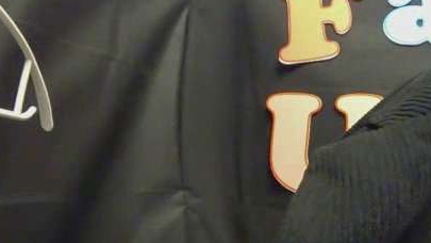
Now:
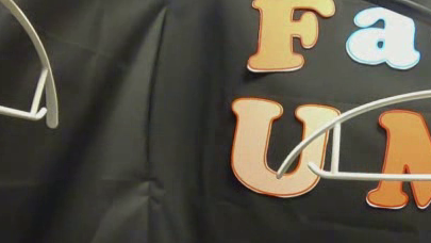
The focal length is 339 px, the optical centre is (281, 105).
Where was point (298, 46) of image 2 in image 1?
[331, 32]
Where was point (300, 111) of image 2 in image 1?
[341, 102]
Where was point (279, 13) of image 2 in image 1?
[307, 0]
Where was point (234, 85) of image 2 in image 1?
[267, 81]
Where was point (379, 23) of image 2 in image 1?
[416, 1]
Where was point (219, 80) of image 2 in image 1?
[251, 78]
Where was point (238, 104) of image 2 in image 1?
[273, 101]
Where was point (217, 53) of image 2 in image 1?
[246, 51]
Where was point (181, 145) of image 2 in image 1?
[216, 149]
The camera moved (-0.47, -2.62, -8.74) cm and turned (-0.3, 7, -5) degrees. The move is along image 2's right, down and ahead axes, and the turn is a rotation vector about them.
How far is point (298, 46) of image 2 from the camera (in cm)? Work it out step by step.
In image 1: (331, 32)
Lens distortion: too large to triangulate
Depth by eye: about 111.0 cm
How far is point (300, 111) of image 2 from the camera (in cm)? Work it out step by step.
In image 1: (341, 102)
Lens distortion: small
With the camera's turn undone = (341, 102) rotated by (0.3, -7, 5) degrees = (299, 104)
Disparity in y = 104 - 111 = -7 px, too small to triangulate
Depth by eye: about 103.1 cm
